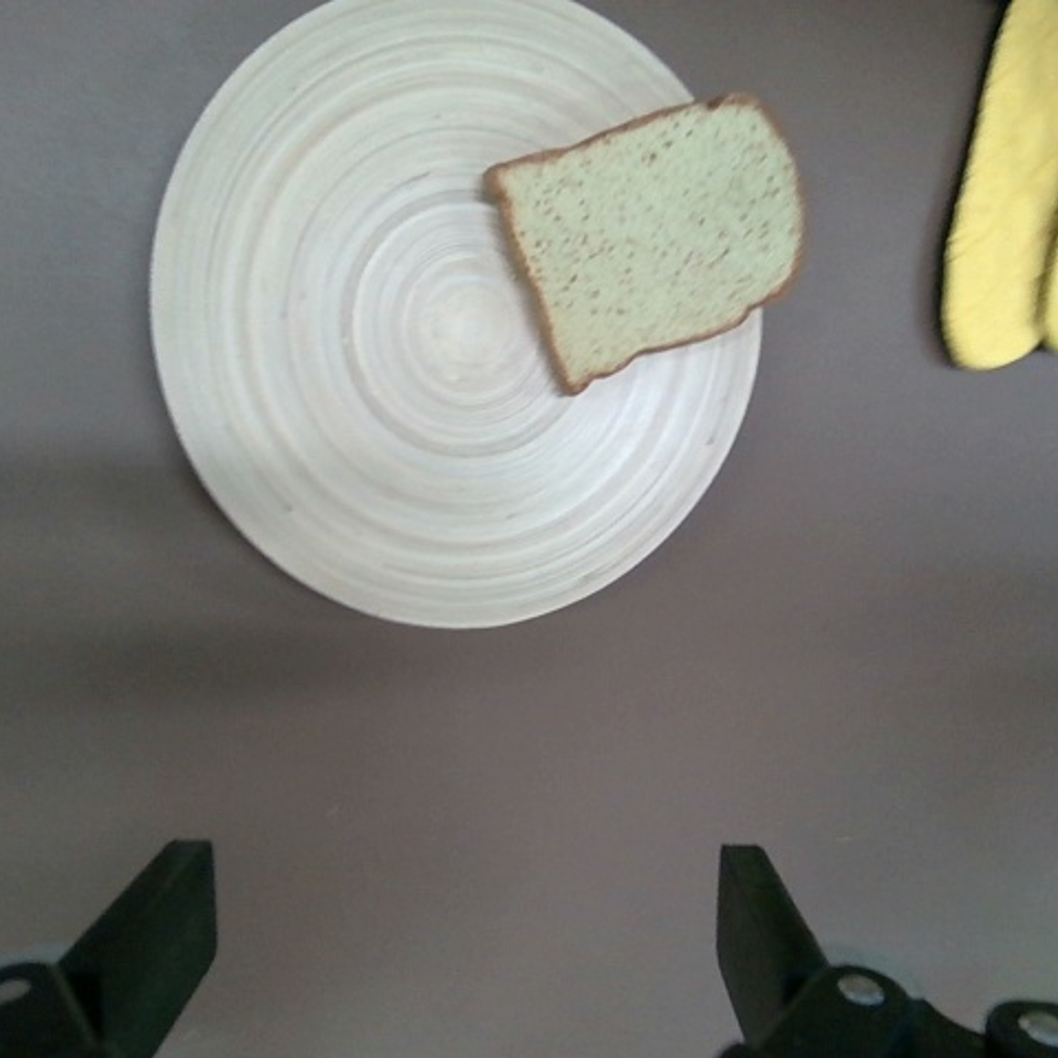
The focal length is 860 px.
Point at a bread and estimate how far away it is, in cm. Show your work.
Location: (653, 232)
Edges: (527, 282), (797, 179)
Apparent span = sqrt((797 - 527)^2 + (282 - 179)^2) = 289 px
Real span: about 14.1 cm
Distance = focal length * real span / apparent span = 860 * 14.1 / 289 = 42.0 cm
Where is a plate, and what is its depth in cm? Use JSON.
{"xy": [373, 417], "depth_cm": 42.6}
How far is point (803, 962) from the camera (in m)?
0.114
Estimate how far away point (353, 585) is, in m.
0.430
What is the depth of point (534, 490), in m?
0.462
